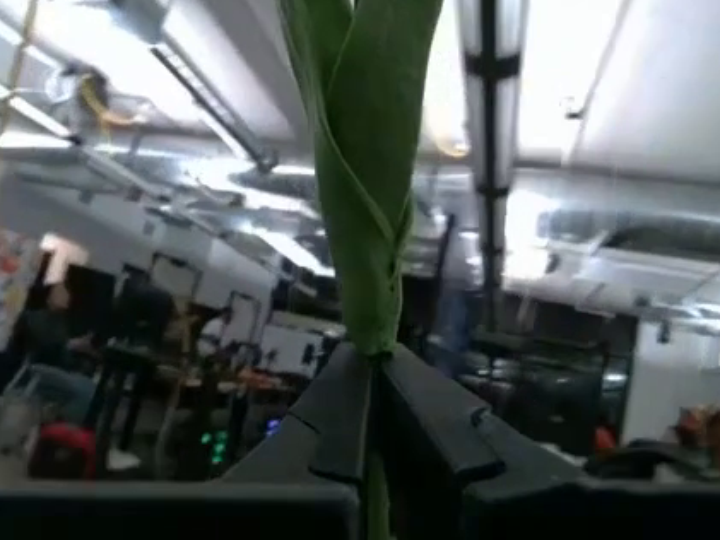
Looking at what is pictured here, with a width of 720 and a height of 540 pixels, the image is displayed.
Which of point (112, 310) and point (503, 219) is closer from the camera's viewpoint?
point (503, 219)

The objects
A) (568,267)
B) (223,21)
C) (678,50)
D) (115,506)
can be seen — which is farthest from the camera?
(568,267)

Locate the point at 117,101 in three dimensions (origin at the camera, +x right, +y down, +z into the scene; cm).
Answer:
(-209.9, -145.5, 465.2)

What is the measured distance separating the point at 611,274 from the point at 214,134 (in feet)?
11.980

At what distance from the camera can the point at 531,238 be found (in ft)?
14.674

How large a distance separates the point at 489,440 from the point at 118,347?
177.36 inches

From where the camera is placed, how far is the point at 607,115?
3.512m

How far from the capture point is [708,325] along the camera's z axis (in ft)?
16.382

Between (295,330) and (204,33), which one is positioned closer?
(204,33)

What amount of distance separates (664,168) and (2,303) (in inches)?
233.90

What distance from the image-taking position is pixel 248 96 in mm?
4237

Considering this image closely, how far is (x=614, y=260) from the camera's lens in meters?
4.692

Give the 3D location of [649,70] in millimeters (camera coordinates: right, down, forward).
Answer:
(1547, -1071, 3102)

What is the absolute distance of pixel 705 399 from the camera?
15.897 feet

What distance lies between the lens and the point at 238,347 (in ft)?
16.938

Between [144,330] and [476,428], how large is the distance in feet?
14.930

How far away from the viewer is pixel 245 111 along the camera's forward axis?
14.608ft

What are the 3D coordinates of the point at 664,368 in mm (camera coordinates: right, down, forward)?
(2604, 848, 4914)

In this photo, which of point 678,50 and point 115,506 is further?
point 678,50

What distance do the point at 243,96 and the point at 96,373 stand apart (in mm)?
2429

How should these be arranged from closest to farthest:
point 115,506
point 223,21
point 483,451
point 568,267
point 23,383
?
point 115,506 < point 483,451 < point 223,21 < point 23,383 < point 568,267

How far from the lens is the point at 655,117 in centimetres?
343.3

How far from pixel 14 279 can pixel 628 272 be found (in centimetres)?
582.1
